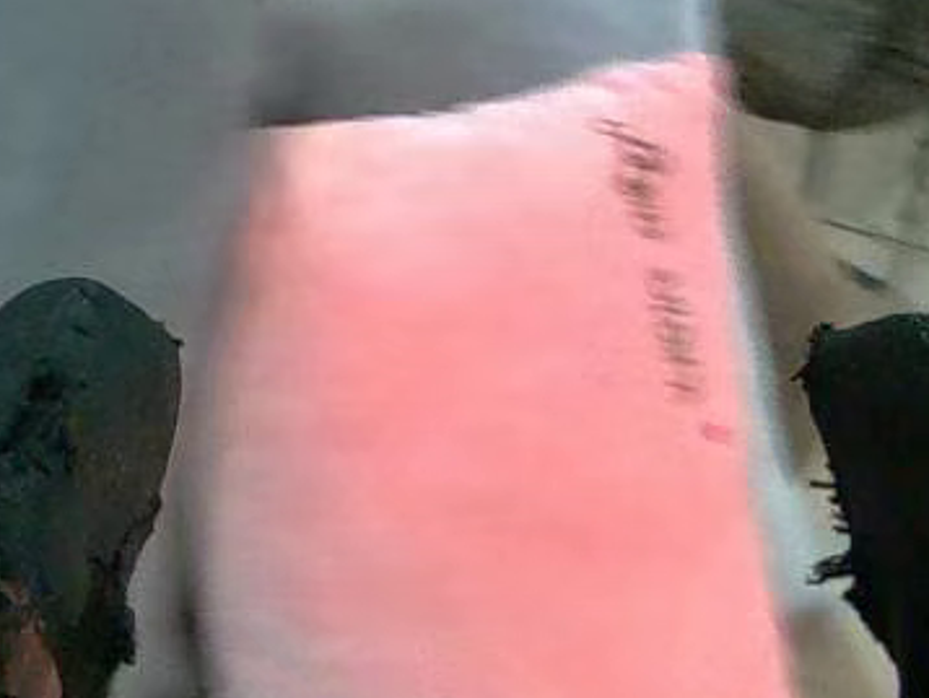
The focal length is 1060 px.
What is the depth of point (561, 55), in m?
0.551
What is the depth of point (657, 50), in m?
0.556
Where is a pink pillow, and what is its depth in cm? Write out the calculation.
Pixel: (517, 413)
Opposite edges: (208, 553), (752, 468)
Size in the image = √((752 - 208)² + (553 - 468)²) = 551 px
True size ≈ 23.5 cm
Depth = focal length · true size / size in the image = 1060 · 23.5 / 551 = 45.2 cm
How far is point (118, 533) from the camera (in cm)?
8.4
